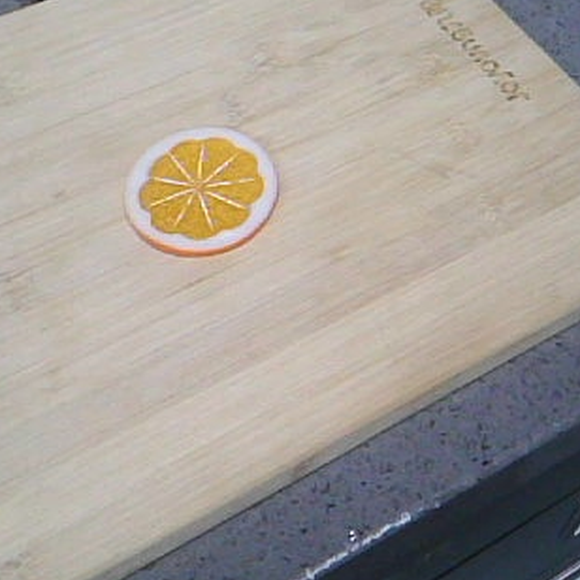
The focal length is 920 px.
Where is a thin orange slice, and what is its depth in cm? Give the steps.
Pixel: (204, 183)
Opposite edges: (124, 201), (275, 182)
Size in pixels = √((275 − 124)² + (201 − 182)²) = 152 px
Real size ≈ 5.7 cm
Depth = focal length × real size ÷ size in pixels = 920 × 5.7 ÷ 152 = 34.5 cm
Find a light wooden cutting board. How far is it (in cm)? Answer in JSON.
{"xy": [467, 206], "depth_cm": 34.4}
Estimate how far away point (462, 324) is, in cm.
31.5
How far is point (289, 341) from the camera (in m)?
0.312
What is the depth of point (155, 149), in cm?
35.9
